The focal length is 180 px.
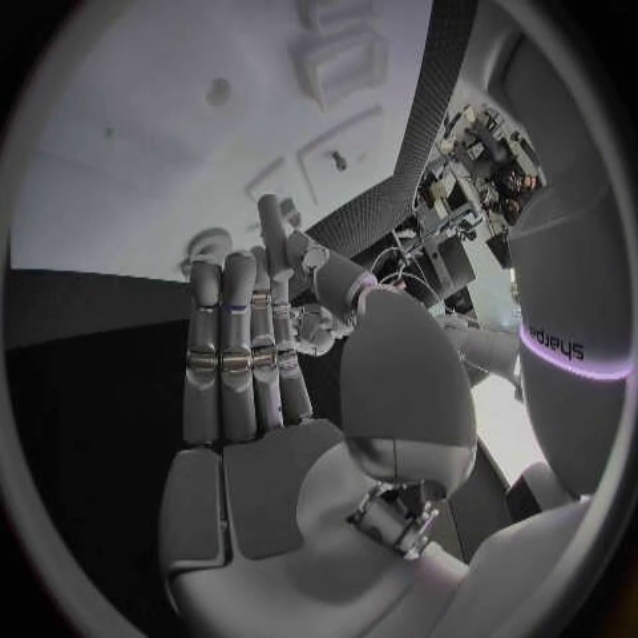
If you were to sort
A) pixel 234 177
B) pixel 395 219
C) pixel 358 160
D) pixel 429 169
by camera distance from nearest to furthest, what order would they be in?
1. pixel 234 177
2. pixel 358 160
3. pixel 395 219
4. pixel 429 169

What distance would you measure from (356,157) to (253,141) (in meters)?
0.148

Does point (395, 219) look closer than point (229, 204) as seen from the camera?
No

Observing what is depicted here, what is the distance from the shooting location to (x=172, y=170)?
101 millimetres

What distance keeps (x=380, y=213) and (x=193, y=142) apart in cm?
45.9

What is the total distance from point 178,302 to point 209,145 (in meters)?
0.254

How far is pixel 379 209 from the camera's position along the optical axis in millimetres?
414

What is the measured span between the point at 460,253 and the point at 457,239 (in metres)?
0.083

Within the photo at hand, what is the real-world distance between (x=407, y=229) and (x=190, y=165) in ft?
5.774

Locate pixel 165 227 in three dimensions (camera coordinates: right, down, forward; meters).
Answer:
(-0.159, -0.077, 0.141)

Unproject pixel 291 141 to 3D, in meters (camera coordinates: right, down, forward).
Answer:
(-0.023, -0.143, 0.146)

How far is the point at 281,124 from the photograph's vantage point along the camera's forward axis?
0.407ft

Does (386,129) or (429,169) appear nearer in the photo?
(386,129)

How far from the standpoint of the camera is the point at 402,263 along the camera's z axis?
1100 mm

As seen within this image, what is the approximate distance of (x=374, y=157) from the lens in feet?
0.718

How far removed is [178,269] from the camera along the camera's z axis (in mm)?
205

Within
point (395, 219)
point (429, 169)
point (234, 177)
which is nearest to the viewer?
point (234, 177)

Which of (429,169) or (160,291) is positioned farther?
(429,169)

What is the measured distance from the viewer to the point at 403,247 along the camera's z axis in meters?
1.114

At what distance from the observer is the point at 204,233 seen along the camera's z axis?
18.7 centimetres

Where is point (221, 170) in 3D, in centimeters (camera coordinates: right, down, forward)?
(-8.8, -11.2, 13.4)

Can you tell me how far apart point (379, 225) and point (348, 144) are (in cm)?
38.9

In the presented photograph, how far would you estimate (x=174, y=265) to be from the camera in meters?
0.194
